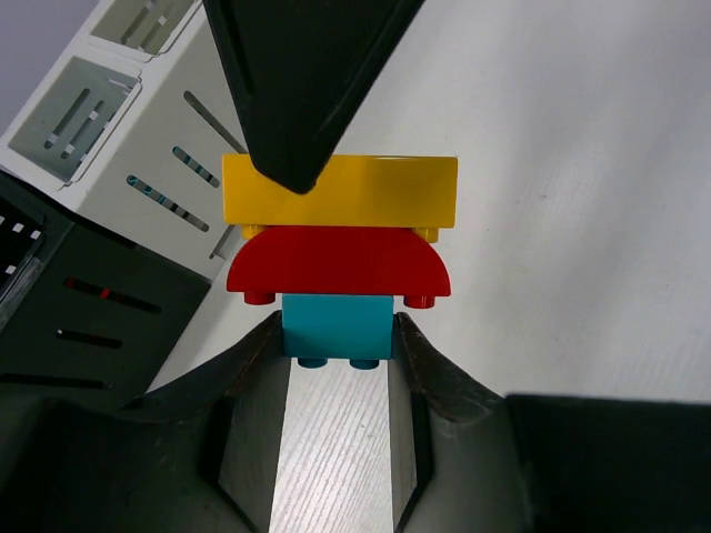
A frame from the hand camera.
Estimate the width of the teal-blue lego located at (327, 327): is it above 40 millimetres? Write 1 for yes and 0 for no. 0
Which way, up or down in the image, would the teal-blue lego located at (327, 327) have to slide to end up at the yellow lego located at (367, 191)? up
